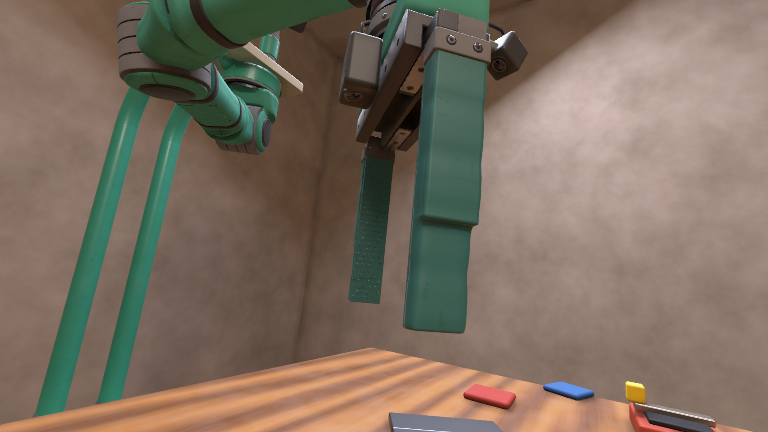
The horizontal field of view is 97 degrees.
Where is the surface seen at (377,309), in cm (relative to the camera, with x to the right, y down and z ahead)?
(-4.9, 70.2, 254.3)

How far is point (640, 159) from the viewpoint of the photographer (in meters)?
1.923

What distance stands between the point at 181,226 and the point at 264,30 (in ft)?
6.702

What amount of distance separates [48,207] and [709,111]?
10.876ft

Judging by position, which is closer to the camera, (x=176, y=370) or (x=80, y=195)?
(x=80, y=195)

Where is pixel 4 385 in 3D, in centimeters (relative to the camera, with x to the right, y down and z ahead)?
(-158.0, 70.5, 141.0)

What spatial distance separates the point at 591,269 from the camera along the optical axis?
1.925m

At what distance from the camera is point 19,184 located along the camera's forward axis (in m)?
1.453

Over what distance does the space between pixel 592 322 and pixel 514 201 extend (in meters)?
0.822

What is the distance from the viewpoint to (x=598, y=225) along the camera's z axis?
195.5cm

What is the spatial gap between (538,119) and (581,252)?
0.910 m

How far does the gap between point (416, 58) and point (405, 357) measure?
0.625 m

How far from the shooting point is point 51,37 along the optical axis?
60.83 inches

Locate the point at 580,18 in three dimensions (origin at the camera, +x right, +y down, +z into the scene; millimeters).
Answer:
(1314, -1321, 2265)

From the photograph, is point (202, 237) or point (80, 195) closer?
point (80, 195)

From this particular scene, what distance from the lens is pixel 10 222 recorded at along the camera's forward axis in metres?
1.429

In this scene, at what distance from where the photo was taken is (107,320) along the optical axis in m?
1.717

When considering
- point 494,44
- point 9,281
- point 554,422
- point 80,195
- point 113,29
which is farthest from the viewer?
point 113,29

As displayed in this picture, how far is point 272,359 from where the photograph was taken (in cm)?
262.7

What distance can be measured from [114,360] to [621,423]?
51.33 inches

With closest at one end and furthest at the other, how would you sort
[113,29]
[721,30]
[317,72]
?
1. [113,29]
2. [721,30]
3. [317,72]

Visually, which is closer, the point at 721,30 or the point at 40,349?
the point at 40,349

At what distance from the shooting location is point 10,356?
1426 mm
